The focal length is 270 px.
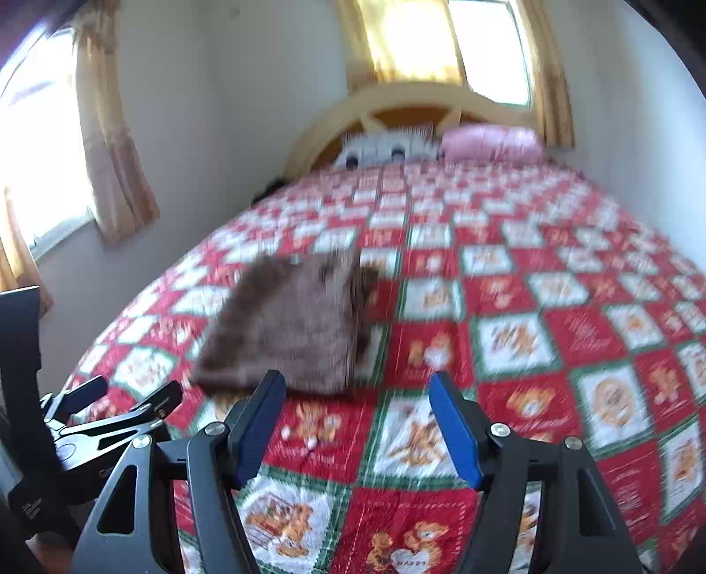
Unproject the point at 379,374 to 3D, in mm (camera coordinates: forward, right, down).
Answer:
(268, 25, 72)

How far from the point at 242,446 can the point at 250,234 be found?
0.768 meters

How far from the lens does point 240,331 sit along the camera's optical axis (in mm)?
321

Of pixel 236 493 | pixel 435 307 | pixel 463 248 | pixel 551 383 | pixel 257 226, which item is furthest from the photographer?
pixel 257 226

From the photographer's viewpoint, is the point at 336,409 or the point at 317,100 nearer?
the point at 336,409

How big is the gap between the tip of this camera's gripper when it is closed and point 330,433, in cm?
12.3

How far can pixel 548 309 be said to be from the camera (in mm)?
282

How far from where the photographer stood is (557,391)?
19.1 cm

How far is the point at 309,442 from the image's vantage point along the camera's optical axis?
0.215m

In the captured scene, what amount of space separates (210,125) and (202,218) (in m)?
0.769

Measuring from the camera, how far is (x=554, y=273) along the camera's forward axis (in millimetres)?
338

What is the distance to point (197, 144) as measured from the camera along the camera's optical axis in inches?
57.05

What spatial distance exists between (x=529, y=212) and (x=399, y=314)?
50.0 centimetres

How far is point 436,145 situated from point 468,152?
9.51 inches

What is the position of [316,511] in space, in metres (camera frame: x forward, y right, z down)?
(0.162, -0.029, 0.159)

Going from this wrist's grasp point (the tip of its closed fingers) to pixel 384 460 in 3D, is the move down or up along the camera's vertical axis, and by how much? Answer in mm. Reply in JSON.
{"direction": "down", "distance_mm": 91}

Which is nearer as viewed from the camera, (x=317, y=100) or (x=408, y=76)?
(x=408, y=76)

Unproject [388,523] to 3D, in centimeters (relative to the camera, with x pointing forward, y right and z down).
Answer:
(14.7, 2.4, 15.9)

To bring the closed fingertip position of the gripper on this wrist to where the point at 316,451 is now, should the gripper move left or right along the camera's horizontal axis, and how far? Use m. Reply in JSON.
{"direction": "left", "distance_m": 0.034}

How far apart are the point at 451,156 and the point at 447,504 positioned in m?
1.513

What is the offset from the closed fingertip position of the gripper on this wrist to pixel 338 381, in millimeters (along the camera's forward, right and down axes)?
(118, -17, 37)

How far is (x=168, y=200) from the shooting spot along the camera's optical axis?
1.320m

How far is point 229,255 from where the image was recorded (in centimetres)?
63.5

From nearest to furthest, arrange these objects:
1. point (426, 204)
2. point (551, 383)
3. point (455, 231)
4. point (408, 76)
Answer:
point (551, 383) < point (455, 231) < point (426, 204) < point (408, 76)

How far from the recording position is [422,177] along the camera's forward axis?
3.165 ft

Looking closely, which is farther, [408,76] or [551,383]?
[408,76]

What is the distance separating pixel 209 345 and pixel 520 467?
0.329m
